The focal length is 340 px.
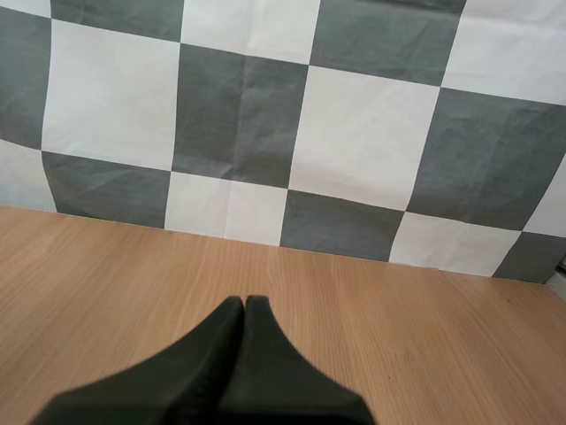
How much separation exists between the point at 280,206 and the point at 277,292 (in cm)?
12.8

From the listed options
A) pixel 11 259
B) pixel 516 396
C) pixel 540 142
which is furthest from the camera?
pixel 540 142

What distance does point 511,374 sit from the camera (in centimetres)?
33.1

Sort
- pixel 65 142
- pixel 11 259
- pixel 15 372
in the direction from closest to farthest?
1. pixel 15 372
2. pixel 11 259
3. pixel 65 142

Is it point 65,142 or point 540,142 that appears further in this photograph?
point 65,142

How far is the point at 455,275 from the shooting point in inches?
18.88

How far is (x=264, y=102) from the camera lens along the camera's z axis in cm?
42.6

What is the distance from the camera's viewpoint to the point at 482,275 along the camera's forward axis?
490 millimetres

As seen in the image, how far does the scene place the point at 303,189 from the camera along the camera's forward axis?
0.456 m

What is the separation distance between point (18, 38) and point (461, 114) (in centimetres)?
53.4

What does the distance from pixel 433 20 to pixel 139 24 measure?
0.339 meters

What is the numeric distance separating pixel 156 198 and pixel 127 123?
10.2cm

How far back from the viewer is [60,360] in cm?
26.1

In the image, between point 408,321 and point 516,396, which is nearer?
point 516,396

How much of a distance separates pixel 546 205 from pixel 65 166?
61.9 centimetres

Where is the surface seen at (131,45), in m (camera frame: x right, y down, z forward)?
(-0.185, -0.205, 0.408)

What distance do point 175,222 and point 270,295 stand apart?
0.573ft

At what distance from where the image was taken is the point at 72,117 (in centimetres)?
42.6

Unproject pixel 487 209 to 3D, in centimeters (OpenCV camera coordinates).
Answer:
(26.2, -0.9, 44.0)

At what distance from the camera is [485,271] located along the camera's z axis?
1.595 ft

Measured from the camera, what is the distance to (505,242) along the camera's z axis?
0.460 meters

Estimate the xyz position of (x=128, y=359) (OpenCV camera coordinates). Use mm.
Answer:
(-125, 115, 273)

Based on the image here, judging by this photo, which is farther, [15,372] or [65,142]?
[65,142]
